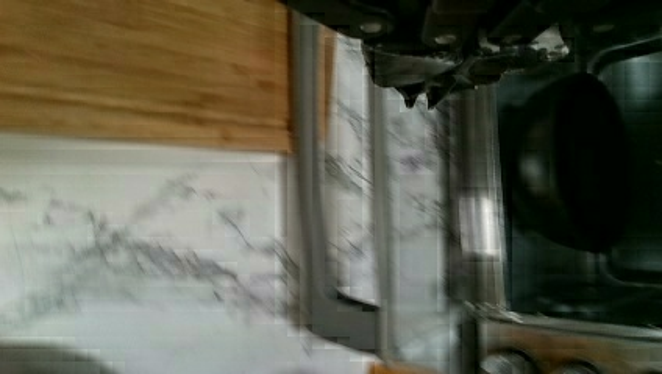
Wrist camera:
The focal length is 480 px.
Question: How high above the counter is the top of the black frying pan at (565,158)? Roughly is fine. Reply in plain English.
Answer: Its top is 10 centimeters up.

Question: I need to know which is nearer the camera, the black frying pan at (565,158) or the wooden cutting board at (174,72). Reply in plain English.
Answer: Should be the wooden cutting board.

